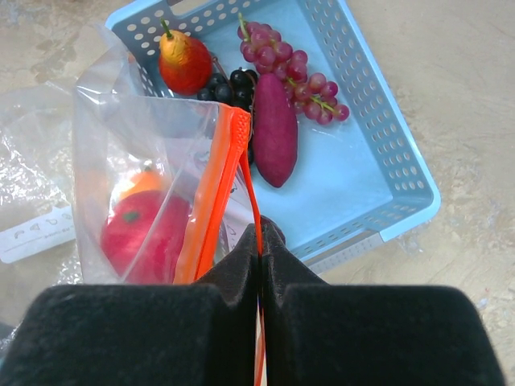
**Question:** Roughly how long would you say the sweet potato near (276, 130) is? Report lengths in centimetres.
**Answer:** 11.2 centimetres.

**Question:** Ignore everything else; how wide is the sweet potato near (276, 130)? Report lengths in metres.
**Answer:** 0.044 metres.

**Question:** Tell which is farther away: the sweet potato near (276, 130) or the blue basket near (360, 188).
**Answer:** The blue basket.

